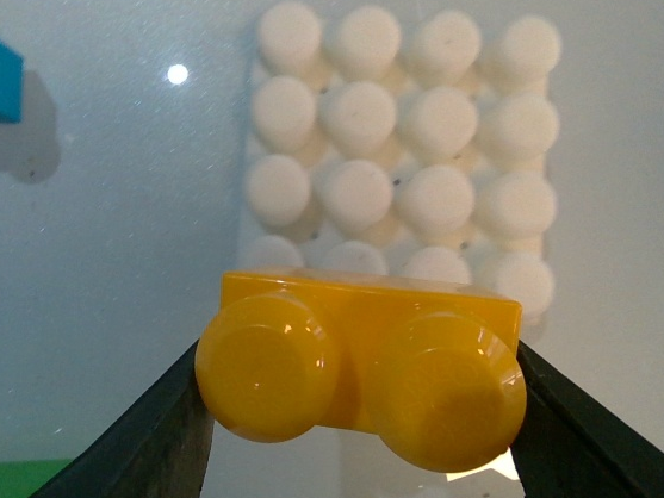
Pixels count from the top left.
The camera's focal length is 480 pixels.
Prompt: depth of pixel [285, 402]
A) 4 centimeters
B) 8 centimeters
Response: B)

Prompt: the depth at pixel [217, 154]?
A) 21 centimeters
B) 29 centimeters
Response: A)

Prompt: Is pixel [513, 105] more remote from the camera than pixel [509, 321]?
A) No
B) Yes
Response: B)

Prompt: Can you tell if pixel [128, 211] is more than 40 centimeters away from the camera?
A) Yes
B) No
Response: B)

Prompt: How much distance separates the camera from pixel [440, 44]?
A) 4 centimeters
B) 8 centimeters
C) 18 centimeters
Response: C)

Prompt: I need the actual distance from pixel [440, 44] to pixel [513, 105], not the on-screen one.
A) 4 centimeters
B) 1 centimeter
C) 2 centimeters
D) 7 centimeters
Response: A)

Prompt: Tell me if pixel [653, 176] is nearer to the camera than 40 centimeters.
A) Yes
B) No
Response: A)

